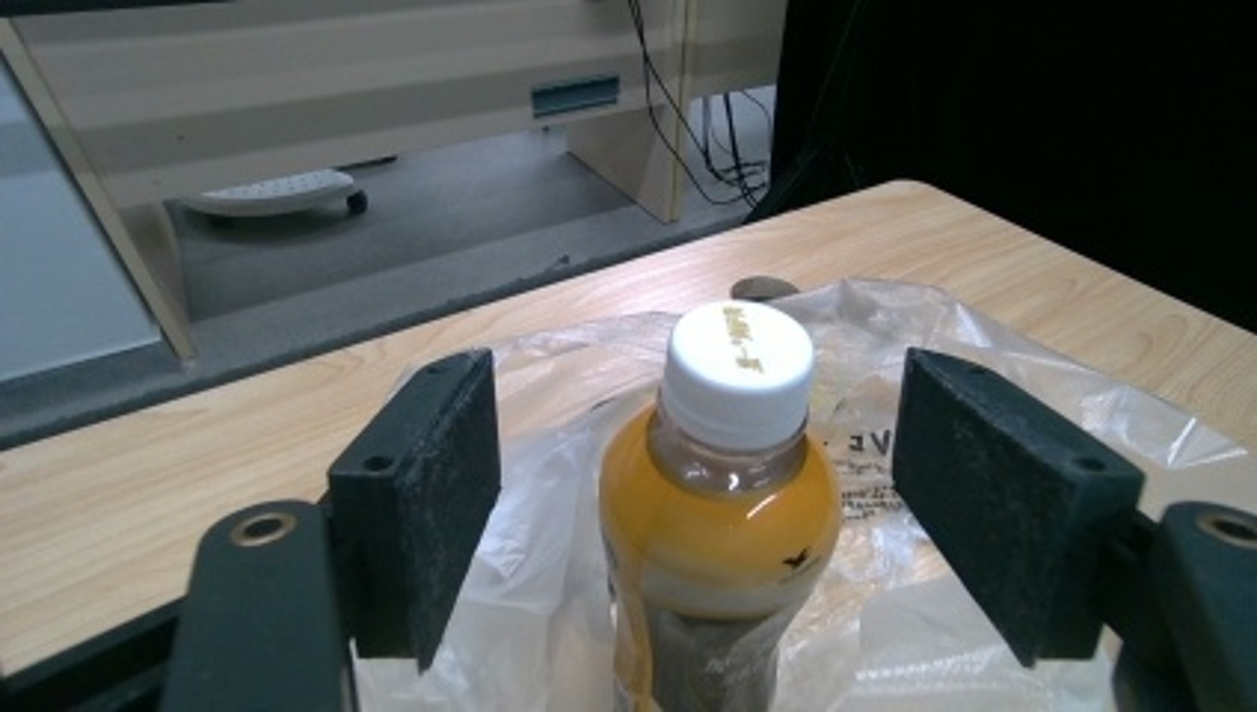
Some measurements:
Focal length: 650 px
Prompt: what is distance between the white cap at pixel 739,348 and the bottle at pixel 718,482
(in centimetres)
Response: It comes to 2.9 centimetres.

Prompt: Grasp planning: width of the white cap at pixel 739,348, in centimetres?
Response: Looks like 2.7 centimetres.

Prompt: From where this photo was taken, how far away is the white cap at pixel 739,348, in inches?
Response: 5.0 inches from the camera.

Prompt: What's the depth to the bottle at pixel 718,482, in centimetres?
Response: About 13.5 centimetres.

